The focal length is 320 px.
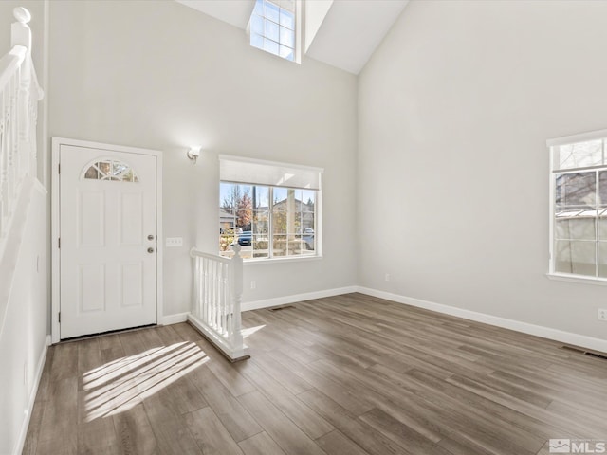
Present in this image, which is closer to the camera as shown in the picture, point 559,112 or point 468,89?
point 559,112

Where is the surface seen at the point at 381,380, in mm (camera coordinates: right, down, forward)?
(645, 1263, 2604)

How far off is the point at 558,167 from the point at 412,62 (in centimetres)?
271

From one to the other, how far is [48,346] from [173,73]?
3485 mm

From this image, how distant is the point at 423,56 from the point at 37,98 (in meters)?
4.90

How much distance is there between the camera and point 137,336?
3609 millimetres

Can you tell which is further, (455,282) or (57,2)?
(455,282)

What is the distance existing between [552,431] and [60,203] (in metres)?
4.70

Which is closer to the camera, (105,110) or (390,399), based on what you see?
(390,399)

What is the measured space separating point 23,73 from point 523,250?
16.4ft

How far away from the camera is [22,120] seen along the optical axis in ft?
7.13

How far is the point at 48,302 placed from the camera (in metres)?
3.37

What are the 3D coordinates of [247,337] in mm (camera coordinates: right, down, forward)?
(-642, 1258, 3594)

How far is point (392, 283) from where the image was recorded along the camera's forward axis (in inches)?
211

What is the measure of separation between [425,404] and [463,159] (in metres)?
3.34

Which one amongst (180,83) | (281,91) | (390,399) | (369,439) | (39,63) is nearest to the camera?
(369,439)

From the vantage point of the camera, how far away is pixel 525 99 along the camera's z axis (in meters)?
3.74

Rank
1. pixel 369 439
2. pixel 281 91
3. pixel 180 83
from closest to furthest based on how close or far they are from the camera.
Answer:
pixel 369 439, pixel 180 83, pixel 281 91

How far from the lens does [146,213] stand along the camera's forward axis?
12.8 ft

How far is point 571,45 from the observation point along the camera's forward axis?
339 cm

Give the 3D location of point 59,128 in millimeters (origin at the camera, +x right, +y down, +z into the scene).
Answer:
(-2657, -1078, 3436)

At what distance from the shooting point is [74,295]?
351 cm

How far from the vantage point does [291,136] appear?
5223mm
